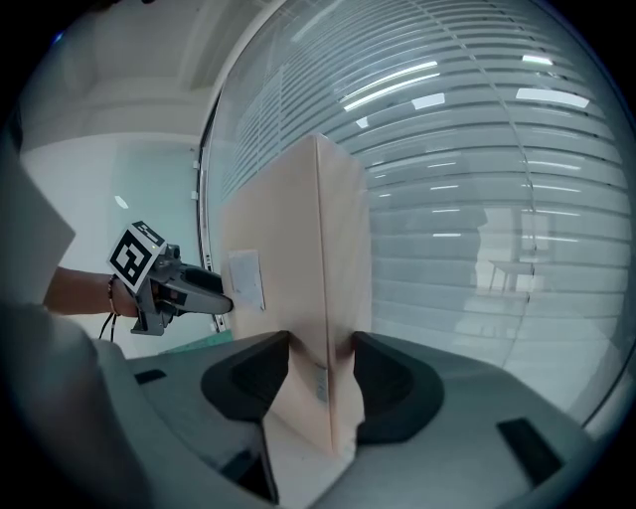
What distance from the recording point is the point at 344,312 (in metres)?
0.090

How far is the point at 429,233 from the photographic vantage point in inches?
4.02

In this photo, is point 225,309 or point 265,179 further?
point 225,309

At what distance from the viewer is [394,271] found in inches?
4.95

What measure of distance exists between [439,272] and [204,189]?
6.238 feet

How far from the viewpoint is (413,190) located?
0.106 m

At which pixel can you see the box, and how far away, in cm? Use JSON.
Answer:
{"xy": [289, 289], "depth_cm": 9.8}

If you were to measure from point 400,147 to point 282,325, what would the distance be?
177mm

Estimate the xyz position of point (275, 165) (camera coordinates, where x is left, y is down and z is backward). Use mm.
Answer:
(31, -65, -95)

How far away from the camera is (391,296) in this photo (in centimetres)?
12.9

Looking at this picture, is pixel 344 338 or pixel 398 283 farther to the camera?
pixel 398 283

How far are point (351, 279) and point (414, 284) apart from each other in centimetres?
6.4

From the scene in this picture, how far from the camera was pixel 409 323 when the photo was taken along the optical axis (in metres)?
0.118

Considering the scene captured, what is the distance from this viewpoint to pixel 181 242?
3.855ft

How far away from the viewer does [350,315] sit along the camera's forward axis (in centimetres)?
9.4

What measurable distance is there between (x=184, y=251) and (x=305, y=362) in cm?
173.5

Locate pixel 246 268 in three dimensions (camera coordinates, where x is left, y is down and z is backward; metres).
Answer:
(0.064, 0.011, -0.126)

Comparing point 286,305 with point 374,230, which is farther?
point 374,230
